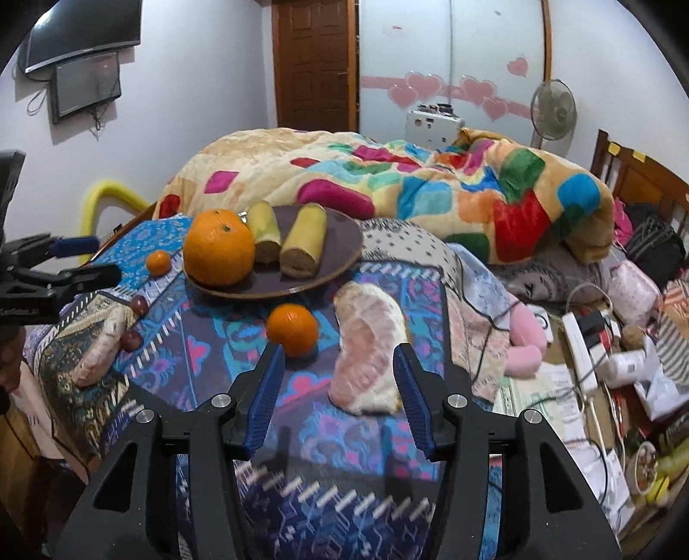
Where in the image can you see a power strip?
(579, 345)

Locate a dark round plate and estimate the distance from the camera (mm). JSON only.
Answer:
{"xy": [340, 254], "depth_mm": 257}

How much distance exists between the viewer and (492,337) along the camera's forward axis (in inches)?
14.63

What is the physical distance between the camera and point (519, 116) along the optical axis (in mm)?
1343

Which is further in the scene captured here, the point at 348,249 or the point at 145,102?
the point at 145,102

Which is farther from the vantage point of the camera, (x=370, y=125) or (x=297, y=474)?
(x=370, y=125)

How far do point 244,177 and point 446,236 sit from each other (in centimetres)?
48.6

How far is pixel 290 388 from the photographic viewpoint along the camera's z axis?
165 millimetres

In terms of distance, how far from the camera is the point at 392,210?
1.677 ft

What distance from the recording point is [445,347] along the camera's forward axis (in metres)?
0.186

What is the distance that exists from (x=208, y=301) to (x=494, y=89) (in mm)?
2210

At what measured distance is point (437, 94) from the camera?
147.7 cm

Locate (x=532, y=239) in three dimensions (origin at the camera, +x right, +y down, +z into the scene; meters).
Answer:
(0.388, -0.091, 0.416)

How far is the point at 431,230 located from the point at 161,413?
498 millimetres

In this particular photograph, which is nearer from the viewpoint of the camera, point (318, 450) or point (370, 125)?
point (318, 450)

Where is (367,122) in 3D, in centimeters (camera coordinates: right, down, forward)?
(24.3, -126.3, 177.0)

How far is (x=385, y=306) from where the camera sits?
0.191m

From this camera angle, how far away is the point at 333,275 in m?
0.221

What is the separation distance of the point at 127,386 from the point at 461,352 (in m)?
0.265
